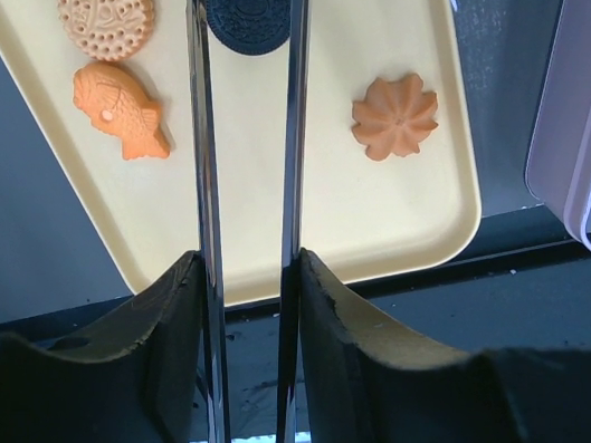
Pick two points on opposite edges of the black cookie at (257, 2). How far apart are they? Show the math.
Real span ≈ 3.9 cm
Opposite edges: (206, 2), (289, 2)
Span in the image = 289 - 206 = 83 px
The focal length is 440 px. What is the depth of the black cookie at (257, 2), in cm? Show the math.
Depth = focal length * real span / span in the image = 440 * 3.9 / 83 = 20.7 cm
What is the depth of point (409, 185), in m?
0.243
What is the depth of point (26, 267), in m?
0.318
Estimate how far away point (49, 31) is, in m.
0.234
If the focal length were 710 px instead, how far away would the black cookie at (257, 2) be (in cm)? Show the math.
Depth = focal length * real span / span in the image = 710 * 3.9 / 83 = 33.4 cm
